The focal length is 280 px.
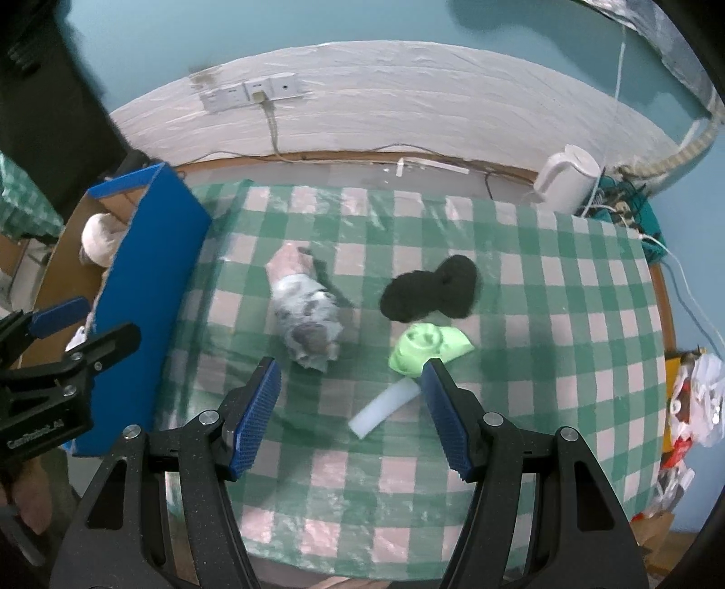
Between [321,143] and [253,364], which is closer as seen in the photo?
[253,364]

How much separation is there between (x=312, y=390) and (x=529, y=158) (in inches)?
36.42

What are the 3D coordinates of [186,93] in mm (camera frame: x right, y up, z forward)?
(-536, 657, 621)

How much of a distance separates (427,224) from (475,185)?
2.088 feet

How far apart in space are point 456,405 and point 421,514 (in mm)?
190

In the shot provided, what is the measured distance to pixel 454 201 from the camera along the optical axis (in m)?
0.290

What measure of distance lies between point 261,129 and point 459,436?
979 mm

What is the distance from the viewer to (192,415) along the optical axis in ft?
0.727

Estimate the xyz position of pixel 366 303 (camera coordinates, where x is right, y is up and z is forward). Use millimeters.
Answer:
(16, -10, 276)

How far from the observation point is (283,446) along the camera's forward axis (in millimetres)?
223

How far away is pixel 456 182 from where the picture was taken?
31.10 inches

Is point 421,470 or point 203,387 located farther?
point 203,387

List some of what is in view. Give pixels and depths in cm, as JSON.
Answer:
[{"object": "white tube", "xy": [385, 406], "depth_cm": 22.8}, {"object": "white kettle", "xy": [567, 179], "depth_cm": 52.4}, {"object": "blue-sided cardboard box", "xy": [150, 272], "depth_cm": 23.2}]

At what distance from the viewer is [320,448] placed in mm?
222

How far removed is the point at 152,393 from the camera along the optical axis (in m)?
0.238

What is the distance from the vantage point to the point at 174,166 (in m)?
0.954

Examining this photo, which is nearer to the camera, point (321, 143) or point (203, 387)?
point (203, 387)

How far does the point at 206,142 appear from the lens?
32.97 inches
